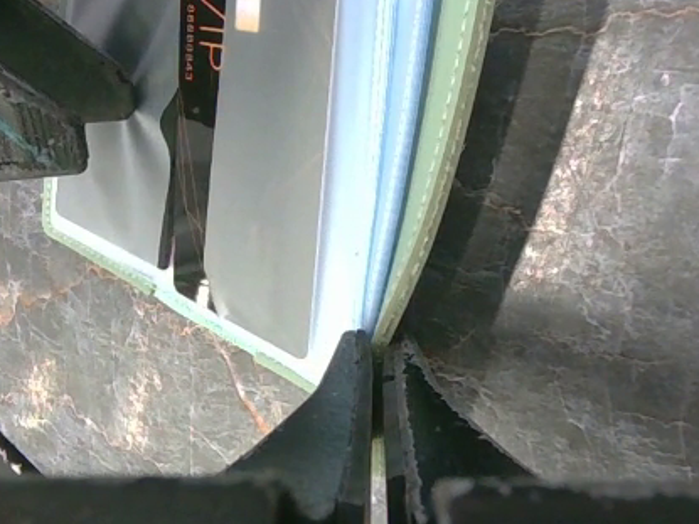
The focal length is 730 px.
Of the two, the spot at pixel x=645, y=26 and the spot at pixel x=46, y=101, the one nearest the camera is the spot at pixel x=645, y=26.
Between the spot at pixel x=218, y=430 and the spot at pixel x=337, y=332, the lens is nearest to the spot at pixel x=337, y=332.
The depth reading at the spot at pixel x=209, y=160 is eighteen centimetres.
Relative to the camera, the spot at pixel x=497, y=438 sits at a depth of fifteen centimetres.
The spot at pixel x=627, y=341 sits thirteen centimetres from the camera.
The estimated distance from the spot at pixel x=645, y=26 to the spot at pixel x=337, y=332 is eight centimetres.
